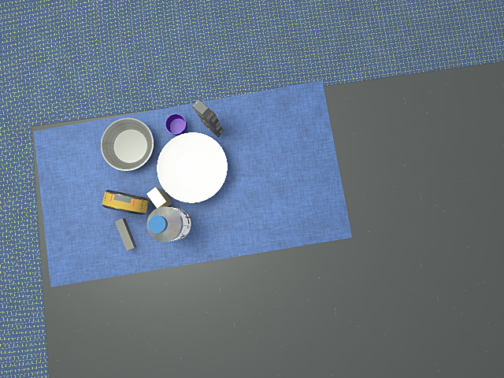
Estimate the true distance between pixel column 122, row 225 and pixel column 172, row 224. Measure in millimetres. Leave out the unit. 164
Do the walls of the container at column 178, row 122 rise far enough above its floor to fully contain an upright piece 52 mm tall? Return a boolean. False
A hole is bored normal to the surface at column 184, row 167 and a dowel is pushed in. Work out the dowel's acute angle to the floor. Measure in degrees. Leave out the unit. 90
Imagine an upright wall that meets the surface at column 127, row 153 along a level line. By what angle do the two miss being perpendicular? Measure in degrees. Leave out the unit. 0
